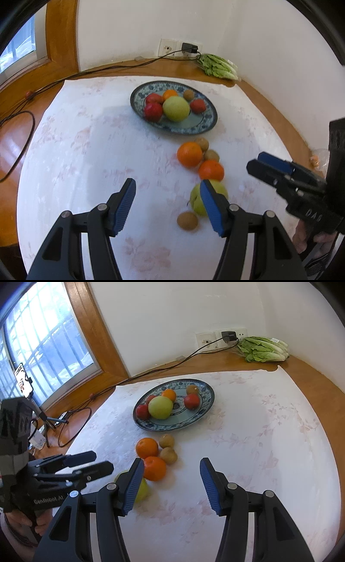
Input: How far off is point (x=206, y=454) from whoever took this picture? Give it in mm. Roughly is fine.
Output: 188 millimeters
Input: Is the white flowered cloth @ (x=259, y=433) nearer the camera than the green apple @ (x=142, y=490) is?
Output: no
Input: For this image, determine the depth of the blue patterned plate @ (x=183, y=417). Give it in mm. Roughly is fine.
Output: 249 millimeters
Input: Of the two, point (x=215, y=486) and point (x=95, y=468), which is closest to the camera?
Output: point (x=215, y=486)
